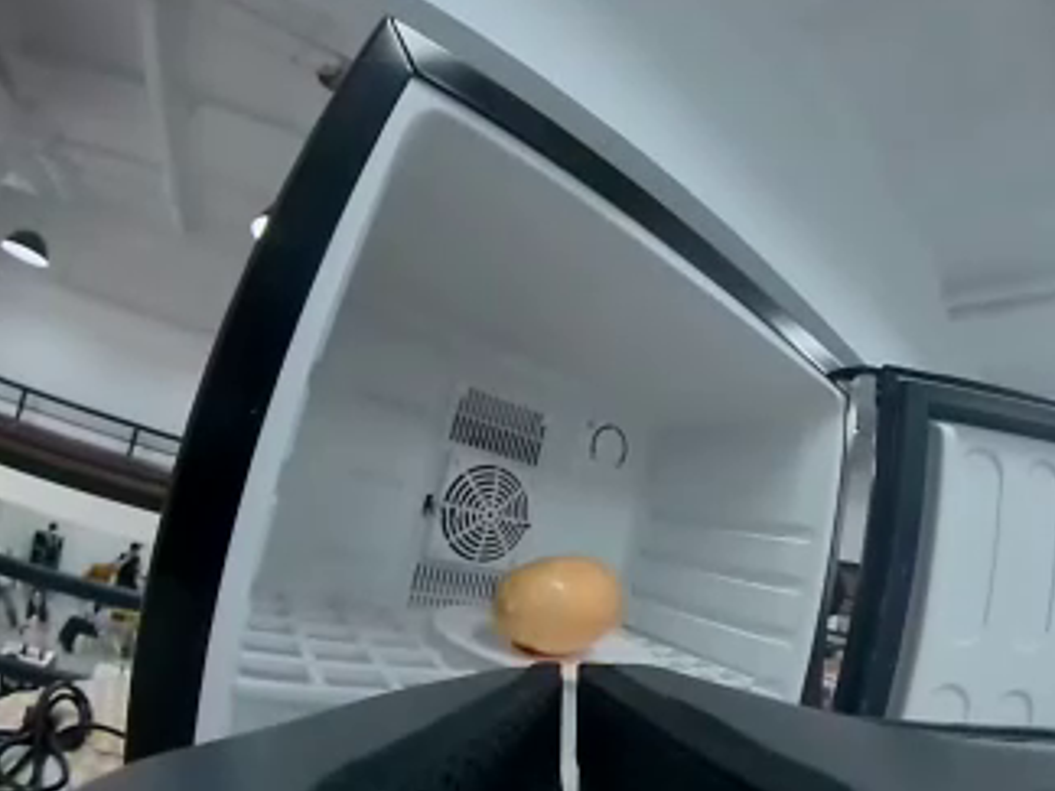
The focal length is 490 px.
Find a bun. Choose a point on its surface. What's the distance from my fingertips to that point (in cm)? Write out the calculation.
Where the fingertips would meet: pixel (603, 650), depth ≈ 11.0 cm
Bun: pixel (558, 607), depth ≈ 28.6 cm
Ahead = object depth - fingertip depth = 28.6 - 11.0 = 17.6 cm
Right of the fingertips ≈ -1.5 cm
Down from the fingertips ≈ 5.7 cm
Total distance = sqrt(ahead^2 + right^2 + down^2) = sqrt(17.6^2 + (-1.5)^2 + 5.7^2) = 18.6 cm
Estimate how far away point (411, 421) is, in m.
0.374
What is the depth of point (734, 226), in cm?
161.5
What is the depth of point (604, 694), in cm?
9.4
